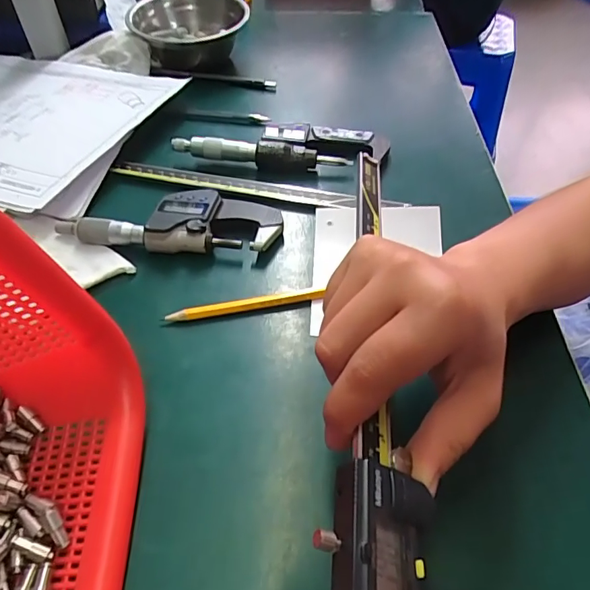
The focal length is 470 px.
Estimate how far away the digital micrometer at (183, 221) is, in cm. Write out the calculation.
Endpoints: (55, 224), (283, 224)
Physical size ≈ 16.7 cm
Apparent size = 283 - 55 = 228 px
Distance = focal length · physical size / apparent size = 470 · 16.7 / 228 = 34.4 cm
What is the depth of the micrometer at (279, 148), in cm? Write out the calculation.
Endpoints: (176, 151), (384, 137)
Physical size ≈ 18.3 cm
Apparent size = √((384 - 176)² + (151 - 137)²) = 208 px
Distance = focal length · physical size / apparent size = 470 · 18.3 / 208 = 41.4 cm
